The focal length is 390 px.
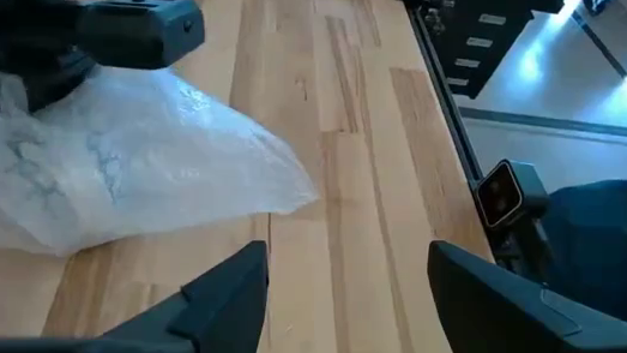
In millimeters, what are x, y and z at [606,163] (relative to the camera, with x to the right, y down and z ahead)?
(1328, -57, 1735)

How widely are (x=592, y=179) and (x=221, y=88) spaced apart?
1.81 meters

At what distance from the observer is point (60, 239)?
22.3 centimetres

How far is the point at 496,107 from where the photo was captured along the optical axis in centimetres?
188.7

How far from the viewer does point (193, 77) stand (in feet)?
1.28

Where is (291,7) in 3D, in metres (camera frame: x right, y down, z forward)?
(-0.028, -0.218, 0.511)

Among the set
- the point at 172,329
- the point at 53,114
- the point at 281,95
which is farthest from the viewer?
the point at 281,95

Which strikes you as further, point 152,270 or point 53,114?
point 152,270

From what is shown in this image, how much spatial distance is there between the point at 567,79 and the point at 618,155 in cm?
58.3

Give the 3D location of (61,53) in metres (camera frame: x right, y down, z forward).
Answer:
(-0.120, -0.059, 0.188)

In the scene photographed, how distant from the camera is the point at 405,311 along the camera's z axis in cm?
27.2

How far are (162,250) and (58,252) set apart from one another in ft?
0.20

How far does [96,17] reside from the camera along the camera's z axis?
0.17 meters

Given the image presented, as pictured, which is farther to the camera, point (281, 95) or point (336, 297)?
point (281, 95)

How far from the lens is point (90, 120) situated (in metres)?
0.21

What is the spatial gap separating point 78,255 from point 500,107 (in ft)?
6.53

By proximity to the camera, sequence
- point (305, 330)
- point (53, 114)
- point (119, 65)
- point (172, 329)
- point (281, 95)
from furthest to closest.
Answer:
point (281, 95) → point (305, 330) → point (53, 114) → point (119, 65) → point (172, 329)

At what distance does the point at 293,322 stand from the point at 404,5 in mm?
492

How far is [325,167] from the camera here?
34.7 centimetres

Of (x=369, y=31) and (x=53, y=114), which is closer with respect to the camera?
(x=53, y=114)

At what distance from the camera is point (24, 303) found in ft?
0.76

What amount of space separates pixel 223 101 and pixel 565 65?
2.53m

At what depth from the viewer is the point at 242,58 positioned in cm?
42.6
